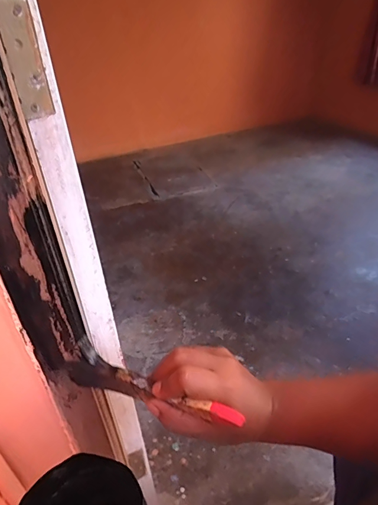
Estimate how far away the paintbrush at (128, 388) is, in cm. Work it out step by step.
Edge pixels: (65, 367), (242, 416)
Actual size across the line of sight ≈ 17.1 cm
Size in the image = √((242 - 65)² + (416 - 367)²) = 184 px
Focal length ≈ 370 px
Distance = focal length · actual size / size in the image = 370 · 17.1 / 184 = 34.4 cm
